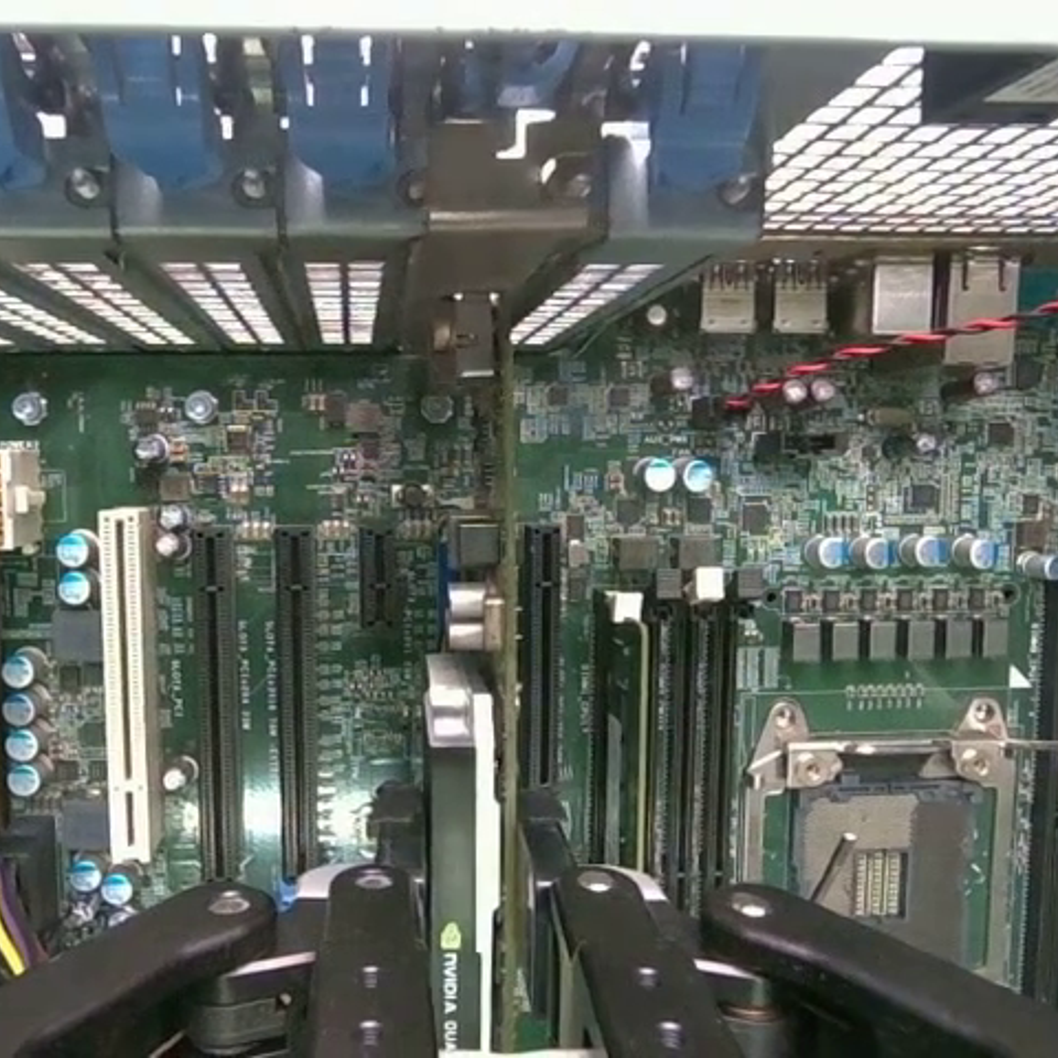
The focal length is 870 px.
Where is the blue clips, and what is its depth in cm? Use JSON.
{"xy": [325, 89], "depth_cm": 9.4}
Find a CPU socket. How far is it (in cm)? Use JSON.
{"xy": [876, 825], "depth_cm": 23.3}
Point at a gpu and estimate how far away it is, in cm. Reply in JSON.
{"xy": [461, 862], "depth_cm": 13.8}
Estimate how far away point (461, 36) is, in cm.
6.9
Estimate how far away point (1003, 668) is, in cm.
23.4
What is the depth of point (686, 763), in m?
0.228
